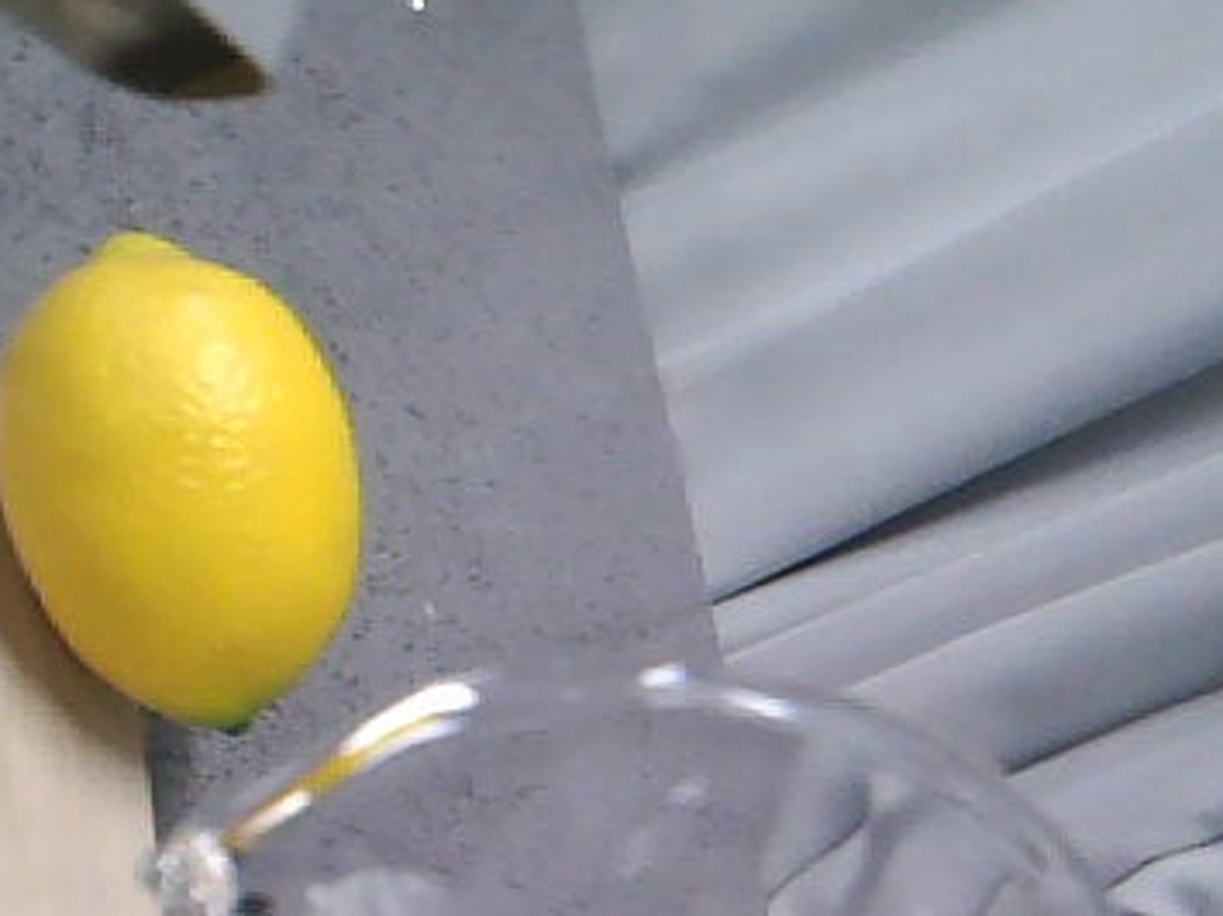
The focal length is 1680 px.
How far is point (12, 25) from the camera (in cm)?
40.1
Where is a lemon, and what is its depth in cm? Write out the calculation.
Pixel: (173, 439)
Edges: (46, 297), (316, 658)
Size in pixels = √((316 - 46)² + (658 - 297)²) = 451 px
True size ≈ 7.7 cm
Depth = focal length × true size / size in pixels = 1680 × 7.7 / 451 = 28.7 cm
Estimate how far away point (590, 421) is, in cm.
61.7
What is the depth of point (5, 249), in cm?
37.3
